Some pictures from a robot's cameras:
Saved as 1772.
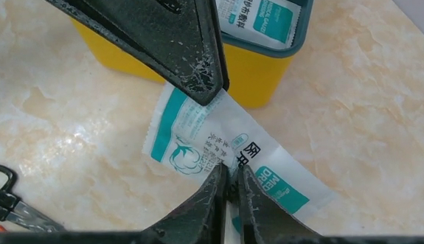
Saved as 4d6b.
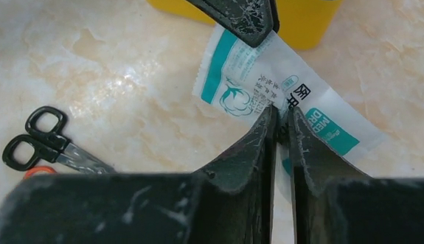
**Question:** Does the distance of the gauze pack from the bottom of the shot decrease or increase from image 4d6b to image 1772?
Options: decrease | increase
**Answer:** decrease

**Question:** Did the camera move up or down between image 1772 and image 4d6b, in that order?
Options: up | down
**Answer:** down

